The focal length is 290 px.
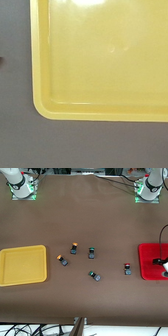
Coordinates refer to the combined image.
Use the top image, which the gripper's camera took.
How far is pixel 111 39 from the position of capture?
532 millimetres

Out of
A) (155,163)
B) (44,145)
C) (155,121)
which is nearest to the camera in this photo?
(155,121)

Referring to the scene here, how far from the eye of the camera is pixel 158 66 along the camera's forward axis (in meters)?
0.522

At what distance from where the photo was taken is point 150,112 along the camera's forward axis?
0.522 metres

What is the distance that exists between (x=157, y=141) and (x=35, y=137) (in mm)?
240

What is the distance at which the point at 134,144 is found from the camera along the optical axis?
554 millimetres

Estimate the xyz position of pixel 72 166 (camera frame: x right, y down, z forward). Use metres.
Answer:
(-0.020, 0.164, 0.586)

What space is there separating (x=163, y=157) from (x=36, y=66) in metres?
0.297

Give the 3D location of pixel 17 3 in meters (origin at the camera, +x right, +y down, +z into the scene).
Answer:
(-0.117, -0.148, 0.556)

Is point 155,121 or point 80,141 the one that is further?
point 80,141

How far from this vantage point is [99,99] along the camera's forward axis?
555 millimetres

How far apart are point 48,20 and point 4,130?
9.09 inches

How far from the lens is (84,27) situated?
53.8 cm

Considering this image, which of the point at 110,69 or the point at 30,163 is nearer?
the point at 110,69

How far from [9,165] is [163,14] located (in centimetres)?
42.5

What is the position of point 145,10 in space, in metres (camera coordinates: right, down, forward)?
(0.112, -0.135, 0.511)

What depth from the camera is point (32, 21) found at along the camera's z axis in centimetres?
52.8

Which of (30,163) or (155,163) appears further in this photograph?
(30,163)

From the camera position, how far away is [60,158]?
58.8 cm

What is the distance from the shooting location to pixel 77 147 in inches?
22.72

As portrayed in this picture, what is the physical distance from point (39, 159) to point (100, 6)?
0.323 m

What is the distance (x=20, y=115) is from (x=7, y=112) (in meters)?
0.025

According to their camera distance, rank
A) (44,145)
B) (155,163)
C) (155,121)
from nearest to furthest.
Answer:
(155,121) → (155,163) → (44,145)
